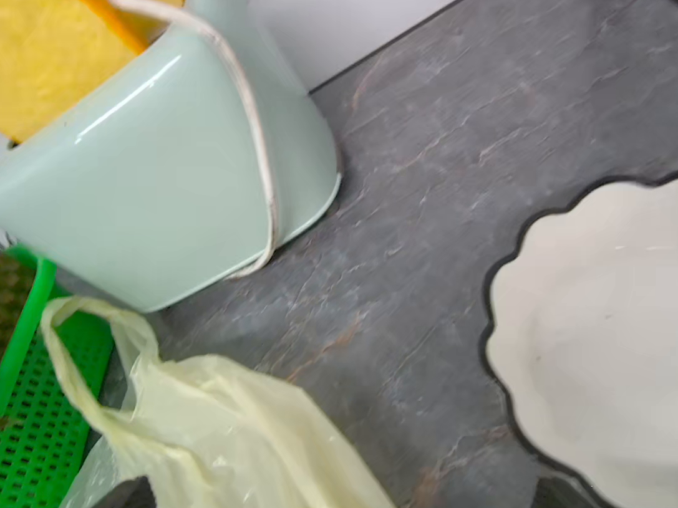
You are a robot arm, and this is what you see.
i need the depth for pixel 408,379
Answer in a sentence. The depth is 9.8 in.
i need the depth for pixel 127,118
Answer in a sentence. The depth is 9.5 in.
i need the depth for pixel 675,475
Answer in a sentence. The depth is 6.5 in.
i need the depth for pixel 537,176
Answer in a sentence. The depth is 10.8 in.
i need the depth for pixel 614,287
Answer in a sentence. The depth is 8.1 in.
i need the depth for pixel 30,50
Answer in a sentence. The depth is 9.0 in.
What's the camera depth reading for pixel 380,118? Tell me briefly. Maybe 14.8 in.
